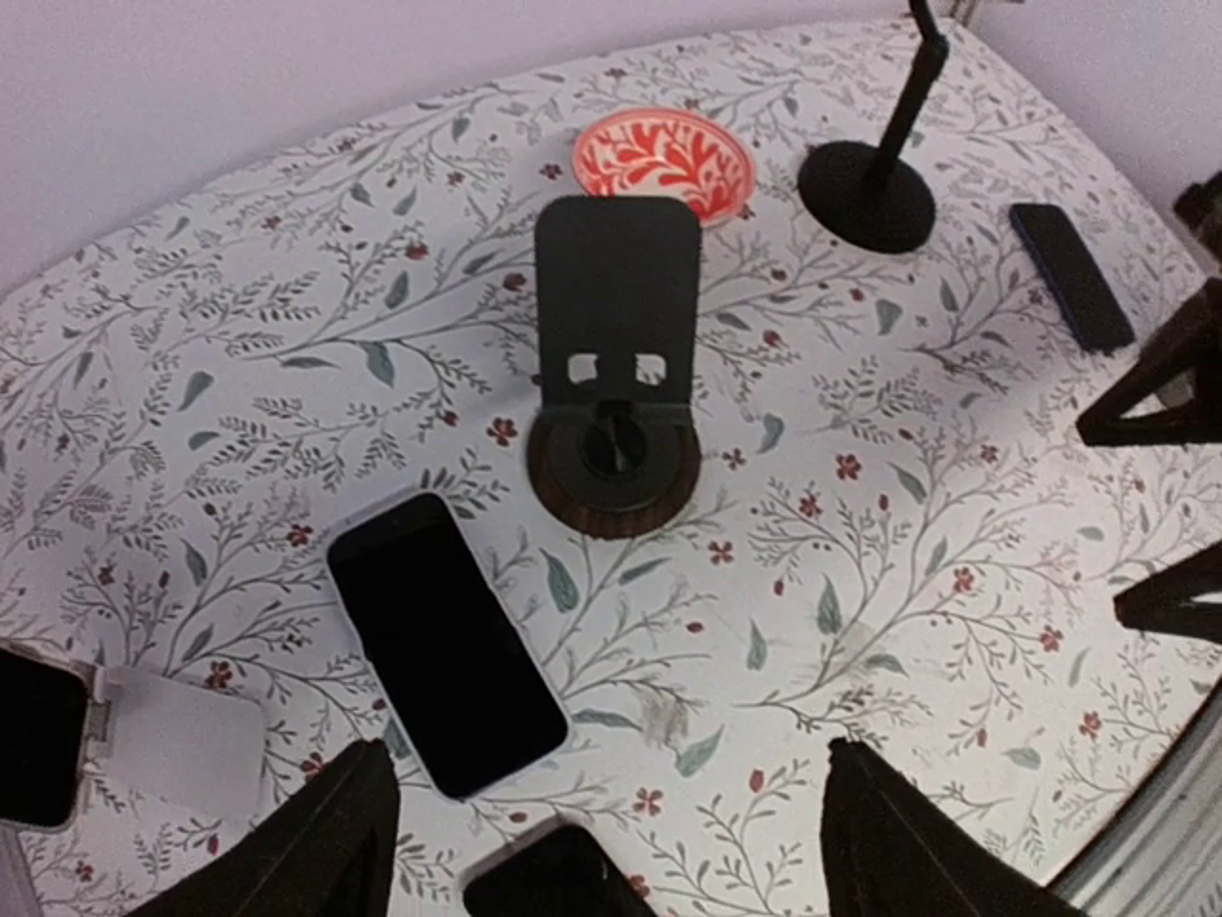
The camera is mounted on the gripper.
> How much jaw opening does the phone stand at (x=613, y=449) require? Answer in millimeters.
Approximately 66 millimeters.
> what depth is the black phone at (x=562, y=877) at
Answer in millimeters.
Approximately 258 millimeters.
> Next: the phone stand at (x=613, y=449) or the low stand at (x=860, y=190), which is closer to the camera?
The phone stand.
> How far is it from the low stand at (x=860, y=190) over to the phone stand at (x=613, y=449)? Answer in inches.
Approximately 11.3 inches.
